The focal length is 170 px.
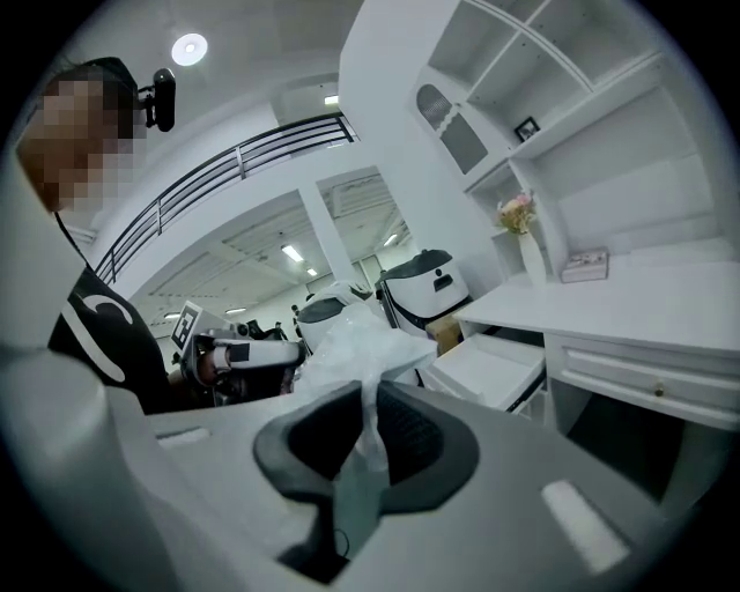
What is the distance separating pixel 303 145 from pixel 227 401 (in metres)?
3.050

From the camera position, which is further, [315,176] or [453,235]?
[315,176]

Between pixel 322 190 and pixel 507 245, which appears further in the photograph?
pixel 322 190

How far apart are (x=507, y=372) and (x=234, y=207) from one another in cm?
272.3

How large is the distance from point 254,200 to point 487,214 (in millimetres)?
2267

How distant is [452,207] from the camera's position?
1.225 metres

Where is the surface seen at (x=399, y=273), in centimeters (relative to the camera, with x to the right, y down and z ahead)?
(21.1, -16.3, 123.0)

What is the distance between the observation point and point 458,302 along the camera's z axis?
1.170 metres

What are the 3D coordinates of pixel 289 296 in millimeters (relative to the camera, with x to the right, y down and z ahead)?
(-2247, 13, 4614)

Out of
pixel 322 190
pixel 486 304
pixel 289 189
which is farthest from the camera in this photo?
pixel 322 190

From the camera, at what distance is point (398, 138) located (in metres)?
1.337

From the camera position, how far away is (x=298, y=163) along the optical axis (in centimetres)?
175.3

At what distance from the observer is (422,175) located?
4.393 ft

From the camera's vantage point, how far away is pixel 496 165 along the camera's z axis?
53.4 cm

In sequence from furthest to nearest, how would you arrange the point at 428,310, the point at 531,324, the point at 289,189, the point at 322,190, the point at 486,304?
the point at 322,190, the point at 289,189, the point at 428,310, the point at 486,304, the point at 531,324

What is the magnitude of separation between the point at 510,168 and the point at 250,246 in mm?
3661

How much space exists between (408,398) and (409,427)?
1.5 centimetres

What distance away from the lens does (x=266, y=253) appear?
128.65 inches

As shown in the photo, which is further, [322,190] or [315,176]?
[322,190]

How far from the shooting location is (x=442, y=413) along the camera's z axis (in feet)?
0.216

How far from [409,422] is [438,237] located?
1.739m

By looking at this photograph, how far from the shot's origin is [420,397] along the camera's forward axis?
0.081 m

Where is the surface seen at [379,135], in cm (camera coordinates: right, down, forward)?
(11.2, -183.3, 157.1)
